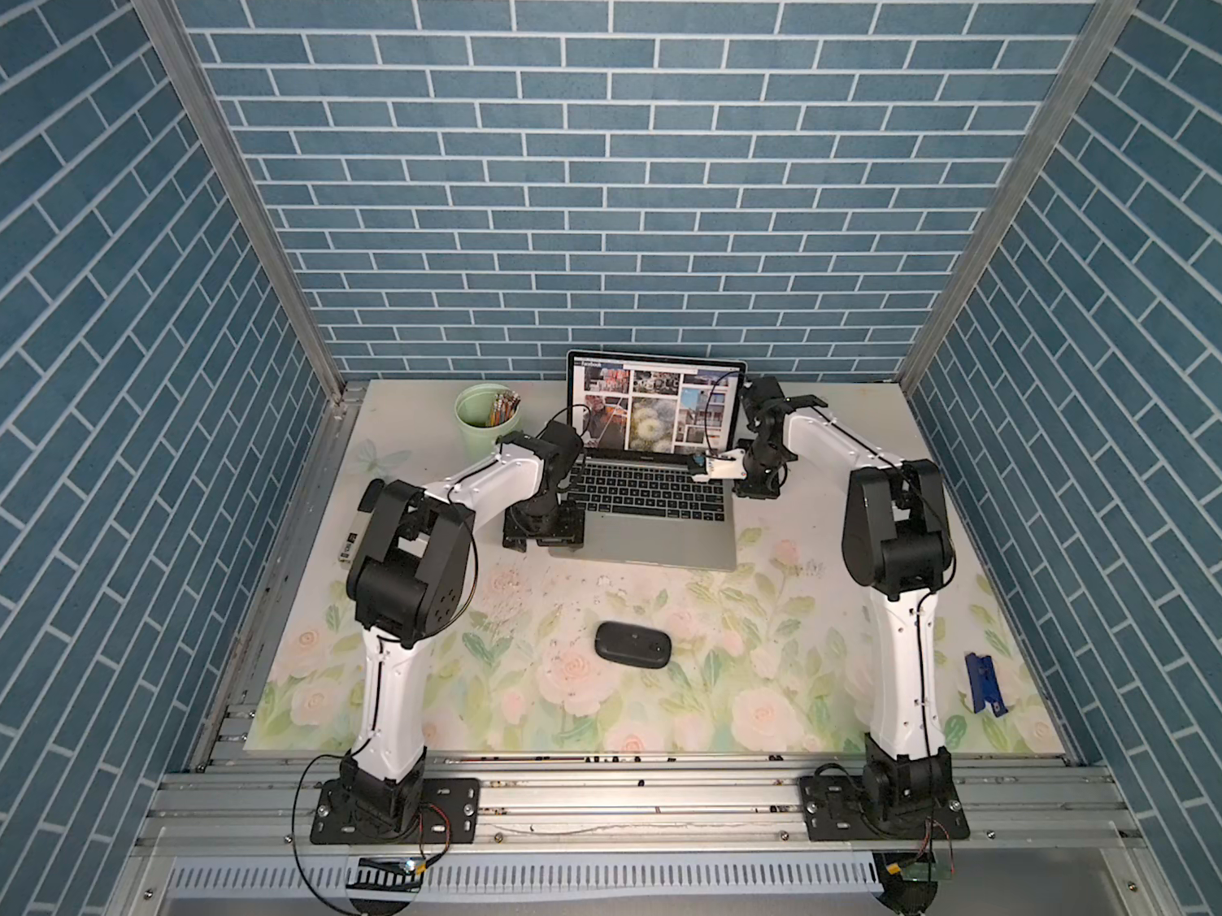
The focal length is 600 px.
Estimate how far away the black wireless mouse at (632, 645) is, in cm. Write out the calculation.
True span ≈ 11.2 cm
Opposite edges: (594, 640), (671, 650)
Apparent span = sqrt((671 - 594)^2 + (650 - 640)^2) = 78 px
Depth = focal length * true span / apparent span = 600 * 11.2 / 78 = 86.2 cm
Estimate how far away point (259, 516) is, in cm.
99.8
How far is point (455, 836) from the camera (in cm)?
72.9
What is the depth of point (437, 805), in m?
0.749
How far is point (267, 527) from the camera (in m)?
1.028
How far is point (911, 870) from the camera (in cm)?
72.4
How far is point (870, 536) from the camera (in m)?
0.619
